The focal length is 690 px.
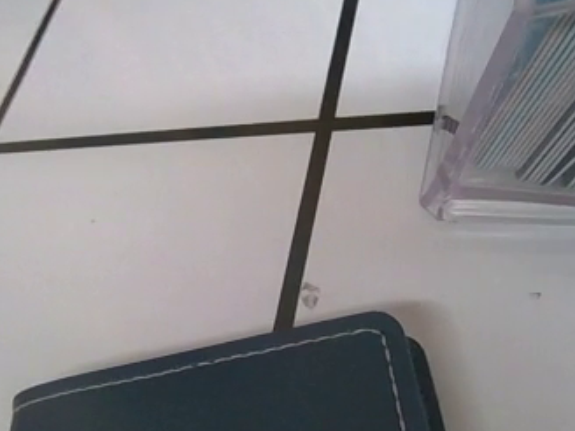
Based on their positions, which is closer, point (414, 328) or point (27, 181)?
point (414, 328)

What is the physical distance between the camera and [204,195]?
159 mm

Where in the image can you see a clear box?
[479, 83]

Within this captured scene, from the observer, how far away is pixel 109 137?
0.592 ft

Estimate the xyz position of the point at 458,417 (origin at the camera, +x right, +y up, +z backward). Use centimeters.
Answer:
(2.8, -3.3, -11.4)

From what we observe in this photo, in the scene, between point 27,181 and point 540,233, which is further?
point 27,181

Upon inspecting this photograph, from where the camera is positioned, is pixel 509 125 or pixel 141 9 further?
pixel 141 9

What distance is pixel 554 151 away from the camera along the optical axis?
0.12m

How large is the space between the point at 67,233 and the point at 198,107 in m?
0.05

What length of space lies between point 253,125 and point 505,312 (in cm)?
7.5

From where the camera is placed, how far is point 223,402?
4.40 inches

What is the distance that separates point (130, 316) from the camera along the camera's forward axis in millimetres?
144

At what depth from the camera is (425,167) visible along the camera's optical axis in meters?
0.15

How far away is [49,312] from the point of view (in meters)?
0.15

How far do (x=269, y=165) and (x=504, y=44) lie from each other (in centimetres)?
6.5

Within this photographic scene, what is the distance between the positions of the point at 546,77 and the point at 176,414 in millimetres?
78

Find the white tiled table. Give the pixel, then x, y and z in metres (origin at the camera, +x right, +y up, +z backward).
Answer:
(102, 240), at (-0.043, -0.006, -0.159)

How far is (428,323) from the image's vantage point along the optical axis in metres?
0.12

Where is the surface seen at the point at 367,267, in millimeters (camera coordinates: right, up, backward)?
(15, -10, -136)
